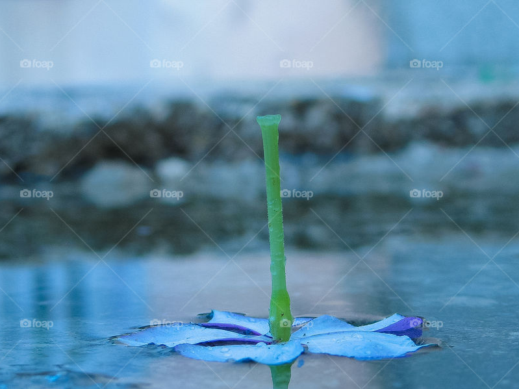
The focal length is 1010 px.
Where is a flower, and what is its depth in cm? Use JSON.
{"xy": [271, 352], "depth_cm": 12.5}
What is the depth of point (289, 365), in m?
0.124
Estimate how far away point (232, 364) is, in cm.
12.4
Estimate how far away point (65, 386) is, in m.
0.120
